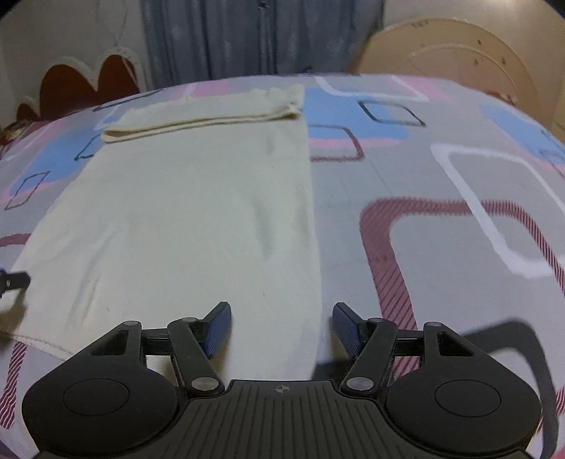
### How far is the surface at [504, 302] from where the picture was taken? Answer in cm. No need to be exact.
17

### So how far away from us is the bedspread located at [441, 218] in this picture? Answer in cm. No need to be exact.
24

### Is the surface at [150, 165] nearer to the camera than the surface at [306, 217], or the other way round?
surface at [306, 217]

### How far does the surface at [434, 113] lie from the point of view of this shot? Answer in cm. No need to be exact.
44

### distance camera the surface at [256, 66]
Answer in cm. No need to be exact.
128

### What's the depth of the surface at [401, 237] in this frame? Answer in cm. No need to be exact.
22

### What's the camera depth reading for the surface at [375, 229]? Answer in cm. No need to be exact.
23

